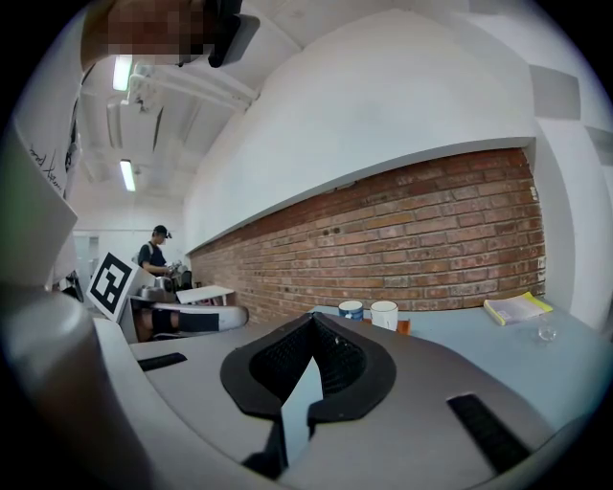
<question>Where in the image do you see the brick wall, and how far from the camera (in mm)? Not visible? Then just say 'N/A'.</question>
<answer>(x=431, y=238), 508mm</answer>
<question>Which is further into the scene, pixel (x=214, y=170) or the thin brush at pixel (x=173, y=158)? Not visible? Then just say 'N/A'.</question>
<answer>N/A</answer>
